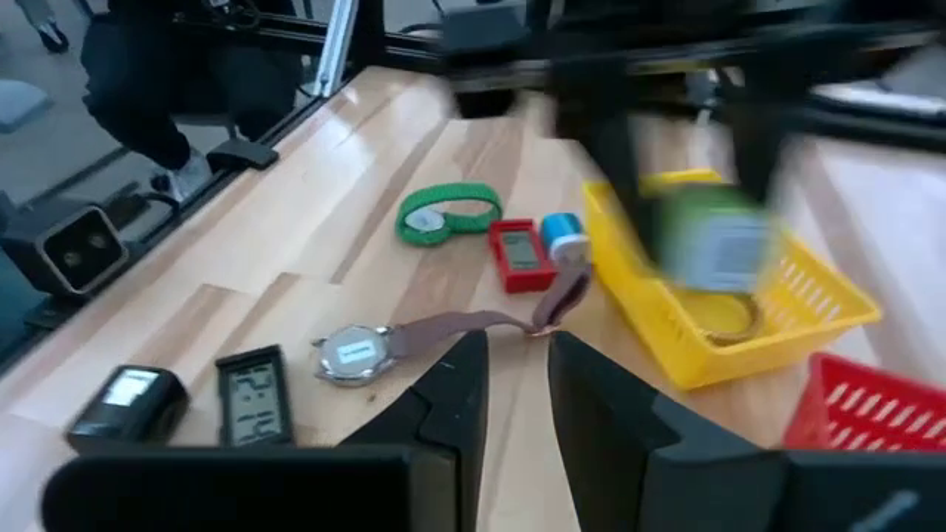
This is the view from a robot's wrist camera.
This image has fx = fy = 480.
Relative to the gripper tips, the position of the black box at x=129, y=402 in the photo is lower.
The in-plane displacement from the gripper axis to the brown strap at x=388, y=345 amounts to 0.061 m left and 0.085 m down.
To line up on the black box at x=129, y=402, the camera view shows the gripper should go down.
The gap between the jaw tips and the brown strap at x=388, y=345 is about 0.184 m.
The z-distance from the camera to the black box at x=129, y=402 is 0.220 m.
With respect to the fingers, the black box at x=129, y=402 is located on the left.
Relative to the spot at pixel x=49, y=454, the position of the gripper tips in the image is higher.
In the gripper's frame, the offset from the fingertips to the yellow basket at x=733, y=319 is 0.163 m right, 0.090 m down and 0.193 m forward.
